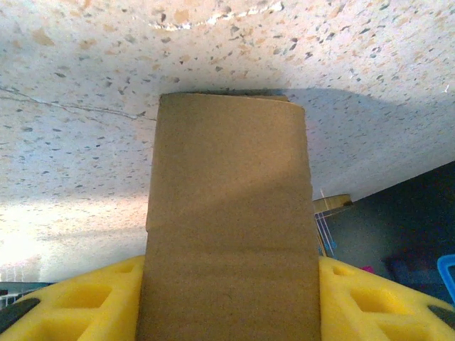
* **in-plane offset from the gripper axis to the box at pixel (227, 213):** Left by 1 millimeter, up by 25 millimeters.
